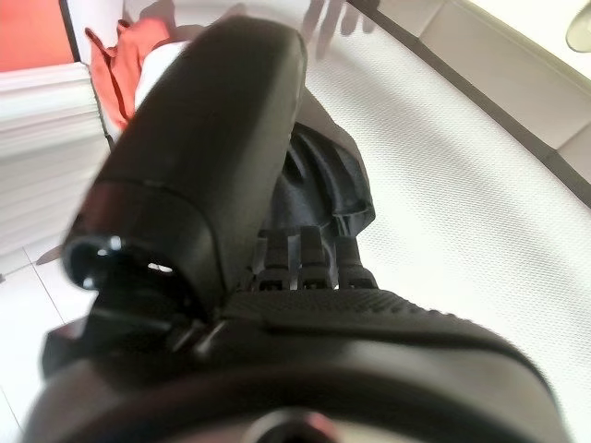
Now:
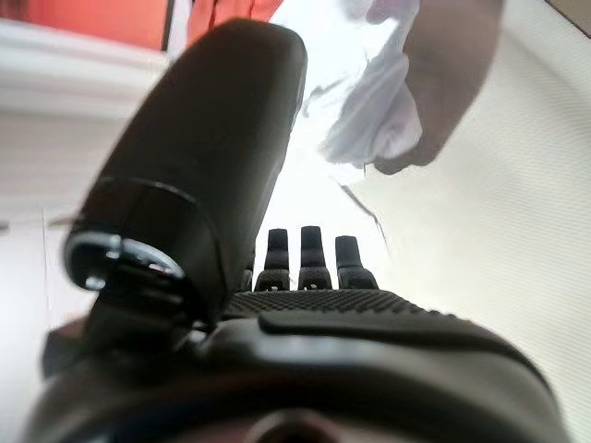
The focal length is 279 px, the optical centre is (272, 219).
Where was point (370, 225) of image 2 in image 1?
hidden
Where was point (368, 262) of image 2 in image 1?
hidden
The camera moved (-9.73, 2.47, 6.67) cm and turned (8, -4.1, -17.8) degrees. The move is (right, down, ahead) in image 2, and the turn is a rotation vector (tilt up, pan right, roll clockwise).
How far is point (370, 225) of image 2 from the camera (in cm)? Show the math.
In image 1: hidden, so can't triangulate
Estimated depth: about 30.4 cm
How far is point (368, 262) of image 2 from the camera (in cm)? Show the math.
In image 1: hidden, so can't triangulate
Estimated depth: about 30.4 cm
